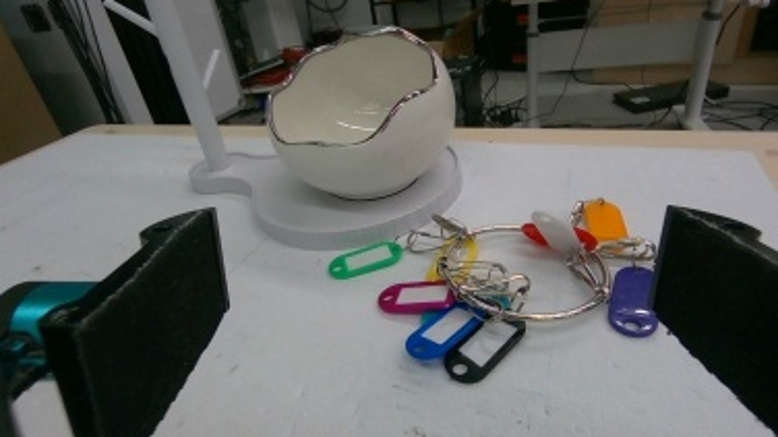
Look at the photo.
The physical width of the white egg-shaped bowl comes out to 12.6 cm.
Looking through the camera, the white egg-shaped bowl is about 36.8 cm away.
